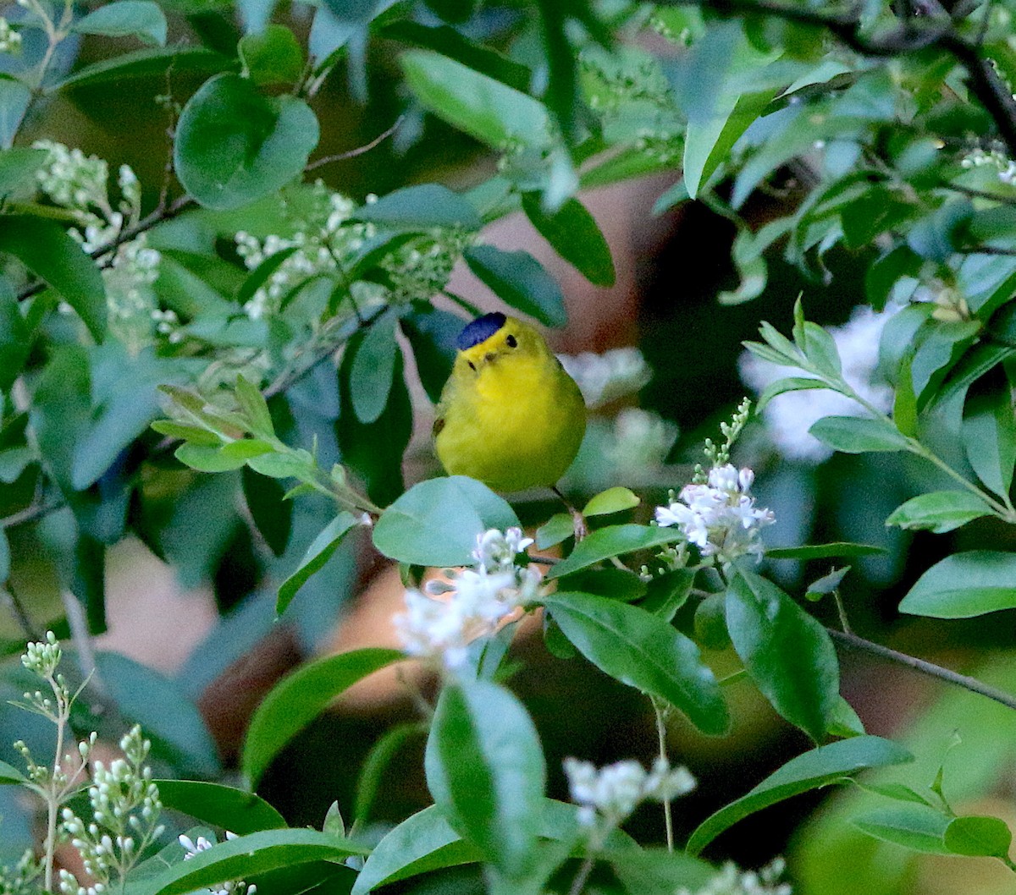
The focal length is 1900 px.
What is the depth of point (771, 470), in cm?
70.9
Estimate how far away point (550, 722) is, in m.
0.993
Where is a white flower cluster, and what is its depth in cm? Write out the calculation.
Position in the image: (103, 232)
Edge pixels: (51, 140), (171, 341)
Span in the image = sqrt((171 - 51)^2 + (341 - 140)^2) = 234 px
Physical span: about 8.8 cm
Distance = focal length * physical span / span in the image = 1900 * 8.8 / 234 = 71.5 cm
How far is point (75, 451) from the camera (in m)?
0.663
